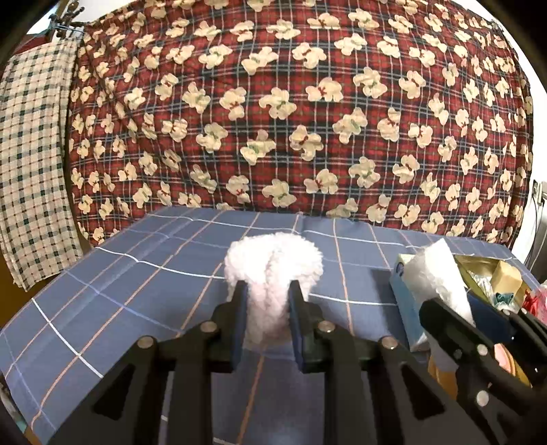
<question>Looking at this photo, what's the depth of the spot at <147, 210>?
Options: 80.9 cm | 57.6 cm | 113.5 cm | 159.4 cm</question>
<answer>57.6 cm</answer>
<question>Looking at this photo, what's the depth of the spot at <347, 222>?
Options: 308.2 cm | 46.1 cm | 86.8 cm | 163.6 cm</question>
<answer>46.1 cm</answer>
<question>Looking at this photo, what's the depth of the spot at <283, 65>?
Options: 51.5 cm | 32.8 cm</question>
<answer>32.8 cm</answer>
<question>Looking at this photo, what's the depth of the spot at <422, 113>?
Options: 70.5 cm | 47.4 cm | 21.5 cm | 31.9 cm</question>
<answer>31.9 cm</answer>
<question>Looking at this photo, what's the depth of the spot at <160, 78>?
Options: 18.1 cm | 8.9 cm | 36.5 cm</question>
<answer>36.5 cm</answer>
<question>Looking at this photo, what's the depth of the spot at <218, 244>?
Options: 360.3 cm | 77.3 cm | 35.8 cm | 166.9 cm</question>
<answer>35.8 cm</answer>
